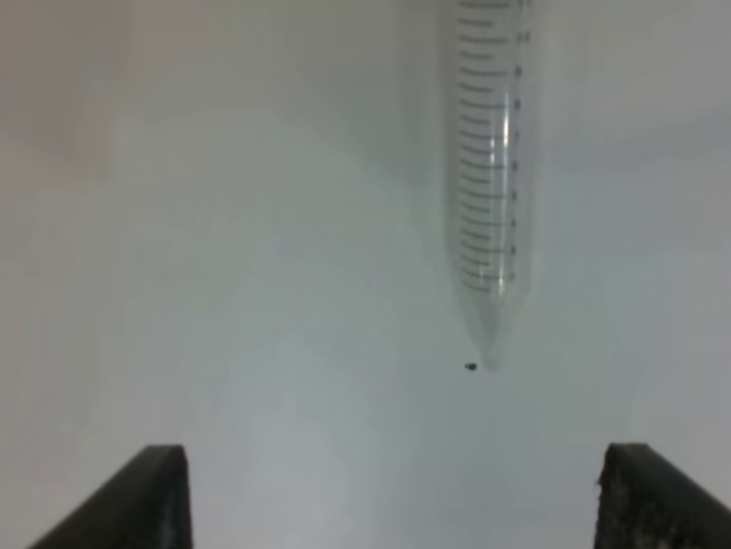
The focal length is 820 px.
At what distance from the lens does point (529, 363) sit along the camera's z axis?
19.1 cm

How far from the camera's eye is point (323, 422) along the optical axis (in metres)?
0.199

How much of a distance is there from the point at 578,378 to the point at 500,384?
1.8 centimetres

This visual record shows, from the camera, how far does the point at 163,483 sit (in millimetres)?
108

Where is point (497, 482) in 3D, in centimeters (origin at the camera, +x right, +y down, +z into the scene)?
(3.3, 5.1, 20.4)

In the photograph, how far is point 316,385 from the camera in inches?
7.70

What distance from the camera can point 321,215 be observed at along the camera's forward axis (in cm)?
17.9

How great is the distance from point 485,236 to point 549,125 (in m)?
0.027

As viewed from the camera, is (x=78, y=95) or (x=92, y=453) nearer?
(x=78, y=95)

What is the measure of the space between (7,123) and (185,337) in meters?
0.060

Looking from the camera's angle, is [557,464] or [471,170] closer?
[471,170]

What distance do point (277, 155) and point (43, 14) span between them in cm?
5.3

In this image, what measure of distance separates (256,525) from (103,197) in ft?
0.302

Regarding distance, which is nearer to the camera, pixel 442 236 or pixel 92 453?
pixel 442 236

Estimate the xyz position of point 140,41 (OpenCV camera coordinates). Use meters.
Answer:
(-0.045, -0.047, 0.168)

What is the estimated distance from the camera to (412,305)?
18.7 cm

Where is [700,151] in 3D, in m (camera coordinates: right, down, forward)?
(0.068, -0.025, 0.171)

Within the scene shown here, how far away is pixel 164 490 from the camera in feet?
0.356

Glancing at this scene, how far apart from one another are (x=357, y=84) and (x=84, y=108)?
0.188 ft

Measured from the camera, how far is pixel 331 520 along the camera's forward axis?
21.1 centimetres

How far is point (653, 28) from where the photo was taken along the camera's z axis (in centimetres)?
16.3
